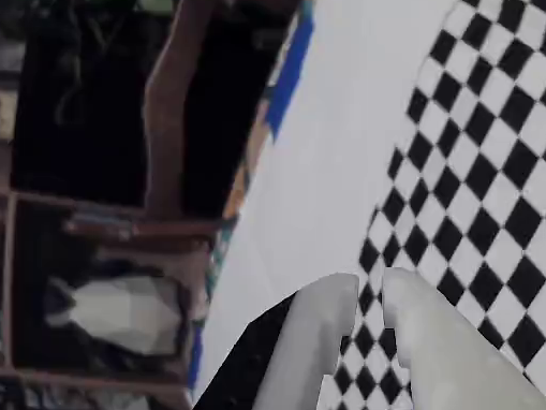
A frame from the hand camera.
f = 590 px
depth to pixel (67,242)	138 centimeters
farthest of pixel (158,312) and pixel (375,163)	pixel (158,312)
depth reading for pixel (116,275)	137 centimeters
pixel (126,14) vs pixel (177,140) farther	pixel (126,14)
real distance pixel (158,312) to pixel (126,14)	70 centimeters
est. distance pixel (67,242) to pixel (116,275)	16 centimeters
pixel (387,391) depth value	35 centimeters
real distance pixel (375,163) to pixel (177,140)	45 centimeters
